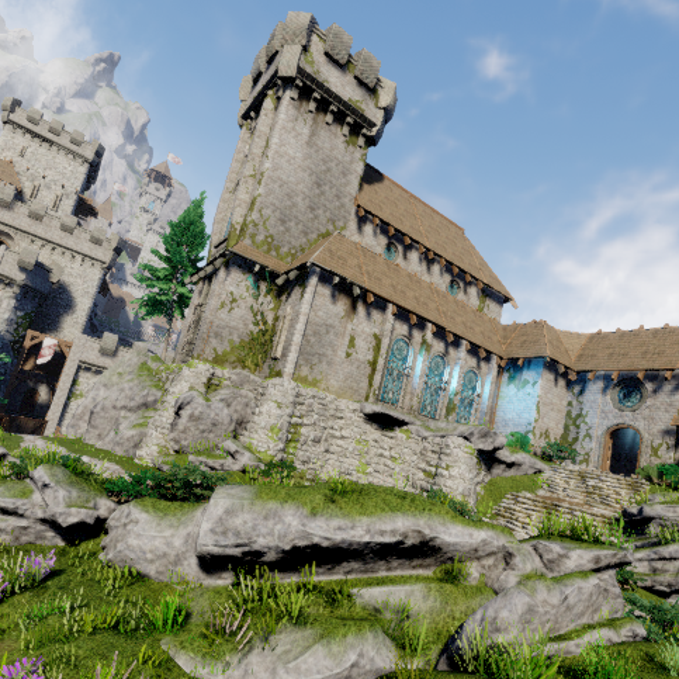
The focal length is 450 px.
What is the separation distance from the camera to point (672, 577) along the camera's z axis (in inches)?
512

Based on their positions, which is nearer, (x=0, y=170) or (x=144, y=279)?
(x=144, y=279)

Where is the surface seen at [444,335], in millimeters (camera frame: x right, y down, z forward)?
(6269, -174, 26999)

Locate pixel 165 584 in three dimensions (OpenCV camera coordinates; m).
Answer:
(-4.06, 5.71, 10.04)

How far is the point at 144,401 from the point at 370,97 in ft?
72.6

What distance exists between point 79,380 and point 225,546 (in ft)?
138

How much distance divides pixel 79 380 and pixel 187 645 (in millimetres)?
43495

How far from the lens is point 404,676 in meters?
6.42

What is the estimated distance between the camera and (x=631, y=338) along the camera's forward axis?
27.7 m

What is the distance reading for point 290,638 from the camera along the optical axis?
7983 mm

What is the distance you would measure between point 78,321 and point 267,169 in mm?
36708

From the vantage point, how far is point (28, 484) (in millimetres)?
11358

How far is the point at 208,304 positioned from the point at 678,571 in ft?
70.7

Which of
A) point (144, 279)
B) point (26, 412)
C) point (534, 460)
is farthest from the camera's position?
point (26, 412)

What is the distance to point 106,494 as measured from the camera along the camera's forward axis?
1201 cm

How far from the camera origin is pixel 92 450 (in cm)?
1970

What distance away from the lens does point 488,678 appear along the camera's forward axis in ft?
20.7

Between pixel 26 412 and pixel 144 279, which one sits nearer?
pixel 144 279

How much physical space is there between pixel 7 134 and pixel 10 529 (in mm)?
66517

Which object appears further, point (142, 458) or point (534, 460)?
point (534, 460)

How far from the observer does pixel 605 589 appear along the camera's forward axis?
920cm

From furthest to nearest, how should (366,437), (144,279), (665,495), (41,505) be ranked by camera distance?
(144,279), (366,437), (665,495), (41,505)

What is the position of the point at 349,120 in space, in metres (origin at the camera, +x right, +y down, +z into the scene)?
(0.56, -12.85, 27.49)
